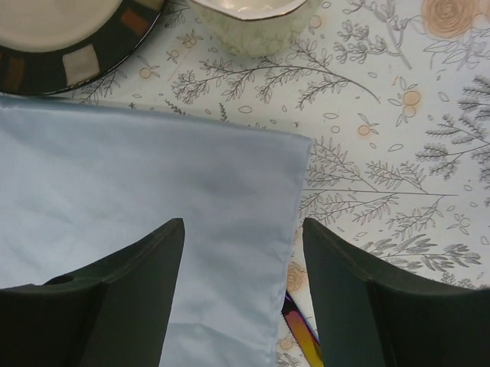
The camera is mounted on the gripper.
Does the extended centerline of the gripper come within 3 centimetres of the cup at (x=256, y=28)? No.
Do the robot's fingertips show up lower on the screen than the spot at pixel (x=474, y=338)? No.
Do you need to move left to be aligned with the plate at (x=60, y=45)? Yes.
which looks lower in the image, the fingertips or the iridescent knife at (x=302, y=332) In the image, the iridescent knife at (x=302, y=332) appears lower than the fingertips.
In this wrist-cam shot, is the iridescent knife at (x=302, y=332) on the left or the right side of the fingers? Right, judging by the image.
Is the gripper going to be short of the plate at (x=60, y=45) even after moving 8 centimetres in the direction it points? Yes.
